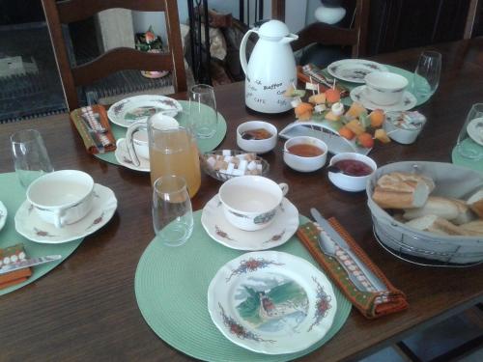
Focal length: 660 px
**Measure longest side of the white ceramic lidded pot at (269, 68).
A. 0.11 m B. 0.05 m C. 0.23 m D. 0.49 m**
C.

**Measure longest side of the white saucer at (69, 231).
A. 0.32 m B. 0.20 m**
B.

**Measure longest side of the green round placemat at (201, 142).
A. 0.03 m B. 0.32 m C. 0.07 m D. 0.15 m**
B.

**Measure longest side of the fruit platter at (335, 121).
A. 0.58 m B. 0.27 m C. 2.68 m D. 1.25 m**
B.

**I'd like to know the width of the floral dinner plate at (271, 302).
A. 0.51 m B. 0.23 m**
B.

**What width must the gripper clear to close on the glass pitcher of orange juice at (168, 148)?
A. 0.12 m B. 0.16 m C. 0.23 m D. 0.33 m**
A.

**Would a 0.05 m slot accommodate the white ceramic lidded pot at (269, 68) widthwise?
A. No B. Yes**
A.

